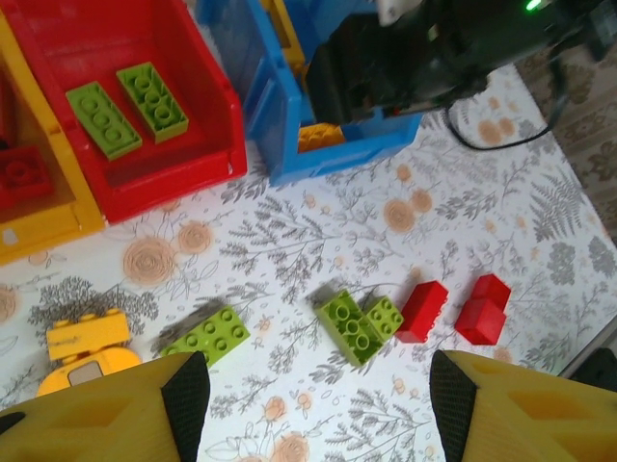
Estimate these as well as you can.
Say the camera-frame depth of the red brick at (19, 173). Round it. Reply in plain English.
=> The distance from the camera to the red brick at (19, 173) comes out to 27 cm.
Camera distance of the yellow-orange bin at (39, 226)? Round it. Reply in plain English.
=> The picture puts the yellow-orange bin at (39, 226) at a depth of 25 cm.
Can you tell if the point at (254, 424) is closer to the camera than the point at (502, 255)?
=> yep
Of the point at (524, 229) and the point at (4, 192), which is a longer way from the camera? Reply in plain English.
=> As for the point at (524, 229) and the point at (4, 192), the farther away is the point at (524, 229).
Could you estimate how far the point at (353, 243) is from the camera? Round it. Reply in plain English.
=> The point at (353, 243) sits 39 cm from the camera.
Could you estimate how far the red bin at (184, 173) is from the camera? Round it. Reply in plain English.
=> Looking through the camera, the red bin at (184, 173) is about 30 cm away.
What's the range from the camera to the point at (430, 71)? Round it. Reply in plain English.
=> The point at (430, 71) is at a depth of 23 cm.
